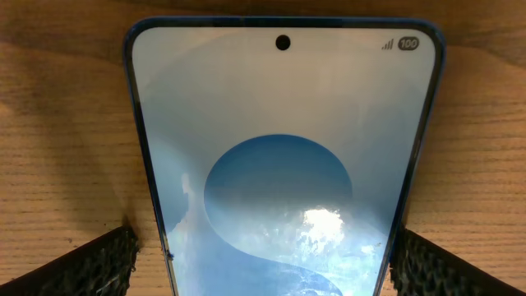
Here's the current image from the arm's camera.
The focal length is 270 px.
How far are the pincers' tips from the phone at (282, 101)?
About 53 mm.
